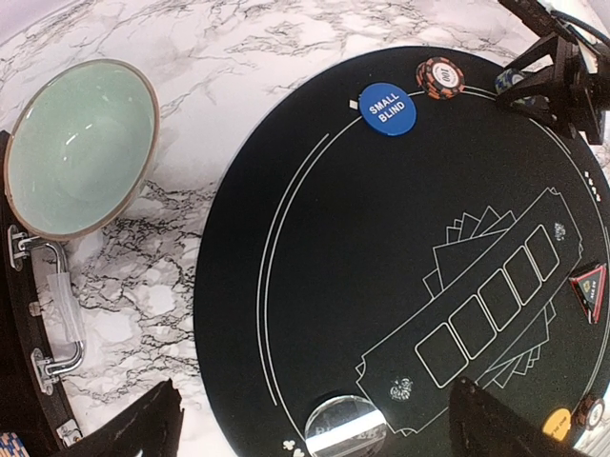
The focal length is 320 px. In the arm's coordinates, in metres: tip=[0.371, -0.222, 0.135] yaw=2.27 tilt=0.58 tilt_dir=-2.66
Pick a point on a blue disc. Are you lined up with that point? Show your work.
Blue disc: at (388, 109)
Where the gripper would land: (289, 336)
Error right in the picture ≈ 0.080 m
Error up in the picture ≈ 0.172 m
Picture right, in the arm's axes = (cos(yaw), sin(yaw)) = (cos(2.27), sin(2.27)) = (-0.644, 0.765)
Picture up, in the arm's axes = (-sin(yaw), cos(yaw)) = (-0.765, -0.644)
Move = error right × picture right + error up × picture up = 0.080 × (-0.644, 0.765) + 0.172 × (-0.765, -0.644) = (-0.183, -0.050) m
Goal = tip + move = (0.371, -0.222) + (-0.183, -0.050) = (0.188, -0.272) m
Length of the move = √((-0.183)² + (-0.050)²) = 0.190 m
Lined up (within 0.02 m)? 0.190 ≥ 0.02, so no
